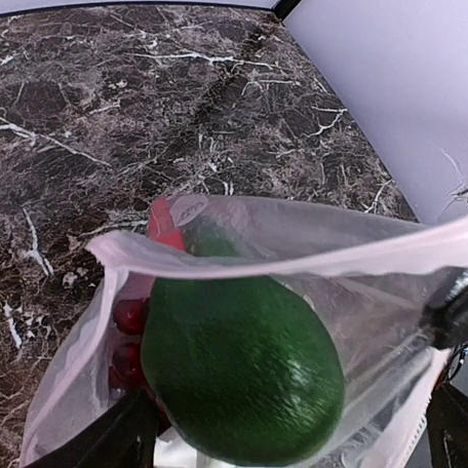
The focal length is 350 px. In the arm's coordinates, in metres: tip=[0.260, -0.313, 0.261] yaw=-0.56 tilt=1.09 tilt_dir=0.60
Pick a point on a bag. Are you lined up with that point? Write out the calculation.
Bag: at (367, 270)
Going straight down, the gripper lands at: (293, 410)
Gap right in the image: about -0.010 m, after correcting for the viewing angle (in raw pixels, the point is right of the landing spot)
Gap up in the image: about 0.029 m
Image right, in the arm's axes = (cos(yaw), sin(yaw)) = (cos(-0.56), sin(-0.56)) = (0.847, -0.531)
Image up, in the arm's axes = (-sin(yaw), cos(yaw)) = (0.531, 0.847)
Move = gap right * image right + gap up * image up = -0.010 * (0.847, -0.531) + 0.029 * (0.531, 0.847) = (0.007, 0.030) m
Goal = tip + move = (0.260, -0.313) + (0.007, 0.030) = (0.267, -0.283) m
Distance to move = sqrt(0.007^2 + 0.030^2) = 0.031 m
Lined up (within 0.02 m)? 0.031 >= 0.02, so no
